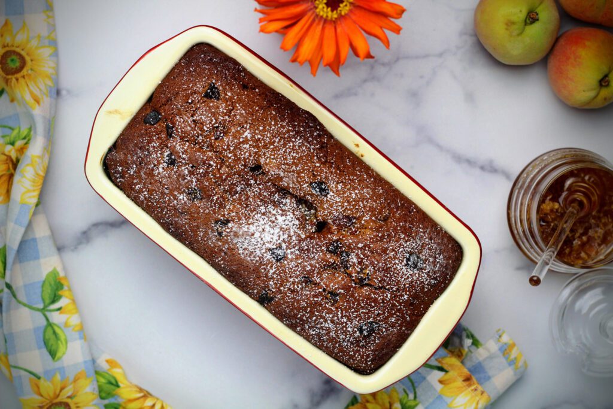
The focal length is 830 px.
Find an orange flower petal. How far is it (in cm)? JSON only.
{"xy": [309, 42], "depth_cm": 57.2}
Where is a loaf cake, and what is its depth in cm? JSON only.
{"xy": [282, 210], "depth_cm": 57.4}
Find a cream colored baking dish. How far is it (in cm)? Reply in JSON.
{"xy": [342, 133], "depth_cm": 57.4}
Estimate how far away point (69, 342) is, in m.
0.639
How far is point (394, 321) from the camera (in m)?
0.576
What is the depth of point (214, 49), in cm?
57.3
